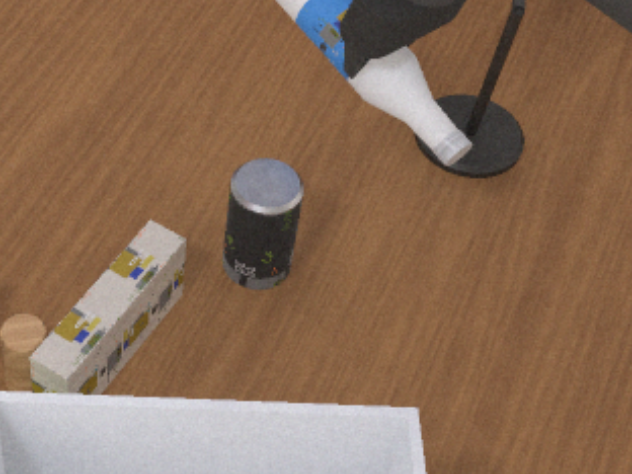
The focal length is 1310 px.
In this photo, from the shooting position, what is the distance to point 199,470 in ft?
3.209

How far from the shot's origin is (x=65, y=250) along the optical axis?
4.110 feet

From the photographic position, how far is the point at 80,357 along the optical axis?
1.079m

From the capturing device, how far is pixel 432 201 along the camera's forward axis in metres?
1.348

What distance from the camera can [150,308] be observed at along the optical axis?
117.2cm

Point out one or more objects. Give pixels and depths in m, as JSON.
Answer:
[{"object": "can", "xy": [262, 223], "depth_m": 1.170}, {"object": "box", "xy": [112, 317], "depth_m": 1.108}]

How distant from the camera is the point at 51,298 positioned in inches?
47.85

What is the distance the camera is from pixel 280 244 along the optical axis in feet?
3.935
